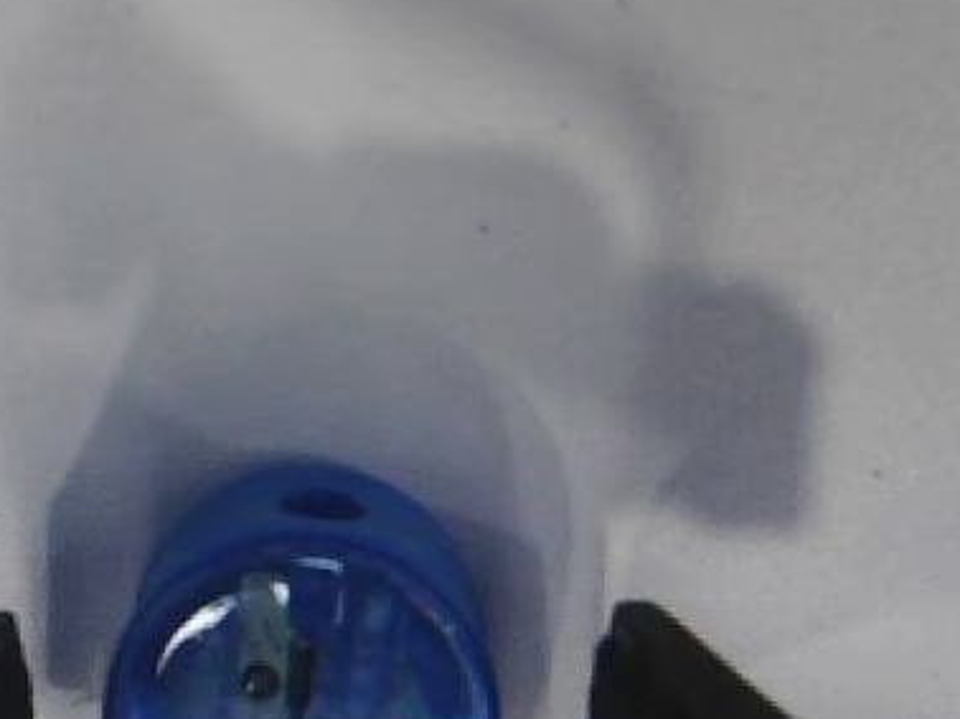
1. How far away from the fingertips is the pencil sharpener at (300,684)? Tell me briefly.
Approximately 0.3in.
